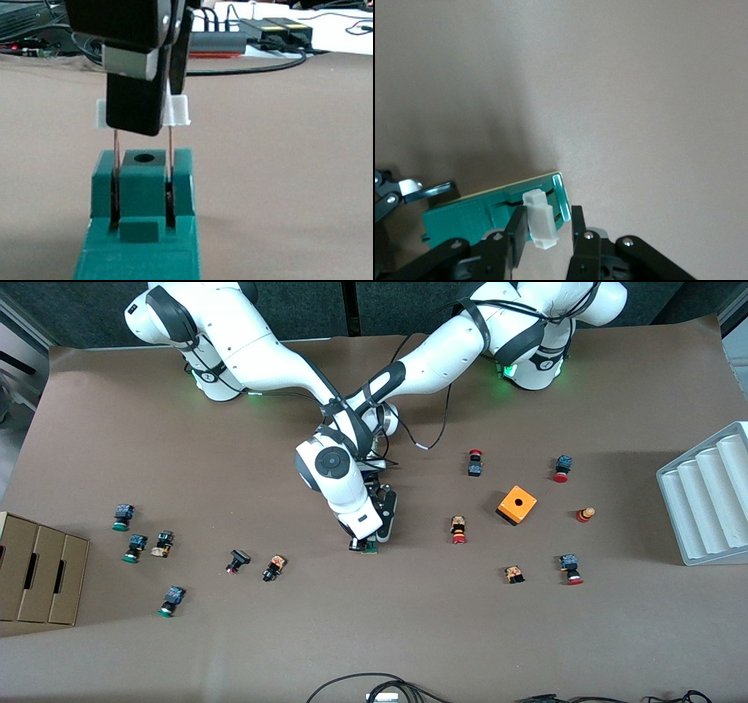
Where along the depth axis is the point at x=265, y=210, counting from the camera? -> 24.7 cm
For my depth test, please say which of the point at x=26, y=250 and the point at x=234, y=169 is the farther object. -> the point at x=234, y=169
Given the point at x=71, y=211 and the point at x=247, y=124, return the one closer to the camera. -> the point at x=71, y=211
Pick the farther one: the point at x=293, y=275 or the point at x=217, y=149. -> the point at x=217, y=149
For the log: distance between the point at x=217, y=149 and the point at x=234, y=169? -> 3.6 cm
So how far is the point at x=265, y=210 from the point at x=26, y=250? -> 12.6 cm
